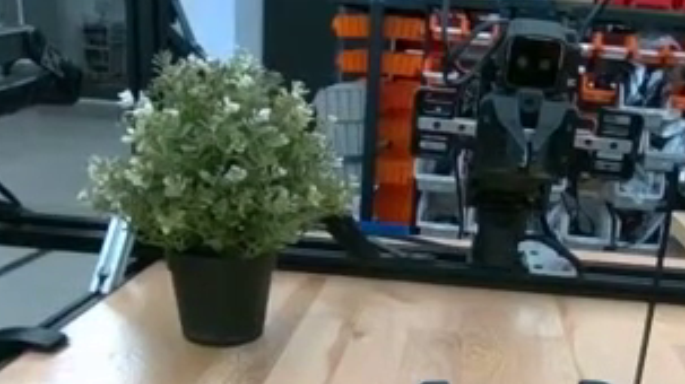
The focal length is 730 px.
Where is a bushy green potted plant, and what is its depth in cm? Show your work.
Pixel: (224, 181)
Edge pixels: (127, 133), (290, 243)
Span in pixels = √((290 − 127)² + (243 − 133)²) = 197 px
Actual span ≈ 13.0 cm
Distance from the camera = focal length × actual span / span in pixels = 730 × 13.0 / 197 = 48.2 cm
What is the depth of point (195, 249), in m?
0.54
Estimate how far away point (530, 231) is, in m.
0.79
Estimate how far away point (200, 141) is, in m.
0.50
